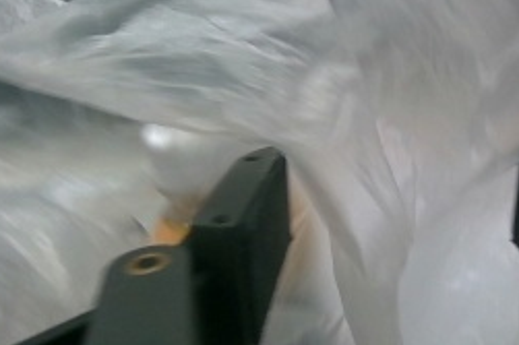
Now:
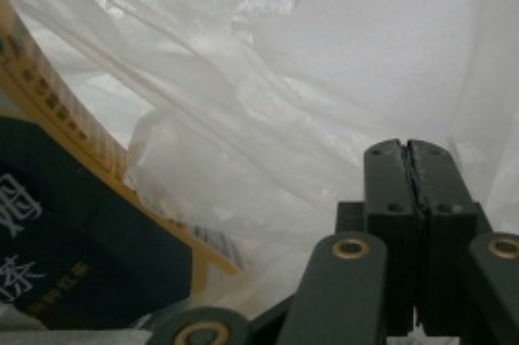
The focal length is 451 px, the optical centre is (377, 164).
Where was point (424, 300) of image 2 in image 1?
on the gripper
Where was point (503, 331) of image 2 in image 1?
on the gripper
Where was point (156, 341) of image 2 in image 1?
on the gripper
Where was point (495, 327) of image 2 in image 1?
on the gripper
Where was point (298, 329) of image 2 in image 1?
on the gripper
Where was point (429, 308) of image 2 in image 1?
on the gripper
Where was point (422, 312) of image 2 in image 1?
on the gripper
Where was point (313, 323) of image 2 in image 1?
on the gripper
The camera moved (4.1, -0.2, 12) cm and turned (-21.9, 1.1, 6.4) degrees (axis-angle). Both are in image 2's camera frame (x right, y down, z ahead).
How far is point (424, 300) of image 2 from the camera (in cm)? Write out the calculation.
Same point in image 1: it moves with the camera, so can't triangulate
Depth ≈ 8.1 cm
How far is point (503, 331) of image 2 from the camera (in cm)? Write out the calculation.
Same point in image 1: it moves with the camera, so can't triangulate
Depth ≈ 6.0 cm
